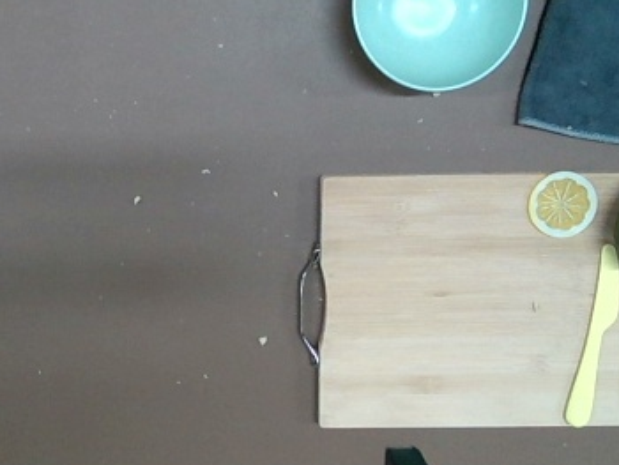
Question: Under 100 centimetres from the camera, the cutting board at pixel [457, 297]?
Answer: yes

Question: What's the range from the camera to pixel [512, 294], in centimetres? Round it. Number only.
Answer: 63

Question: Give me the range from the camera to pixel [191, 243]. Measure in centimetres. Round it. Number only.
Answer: 61

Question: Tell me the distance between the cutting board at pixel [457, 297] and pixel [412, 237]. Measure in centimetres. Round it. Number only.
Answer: 7

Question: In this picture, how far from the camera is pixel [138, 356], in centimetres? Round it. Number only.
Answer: 63

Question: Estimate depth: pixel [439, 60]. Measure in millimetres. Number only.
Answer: 567

